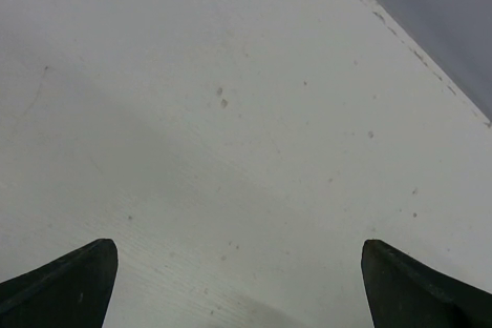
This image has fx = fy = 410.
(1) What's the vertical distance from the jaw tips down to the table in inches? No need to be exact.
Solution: 7
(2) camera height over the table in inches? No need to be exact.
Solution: 13
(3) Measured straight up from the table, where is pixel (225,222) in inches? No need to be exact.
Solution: 0
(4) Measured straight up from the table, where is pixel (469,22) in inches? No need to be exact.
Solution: 2
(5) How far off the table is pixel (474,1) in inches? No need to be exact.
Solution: 3
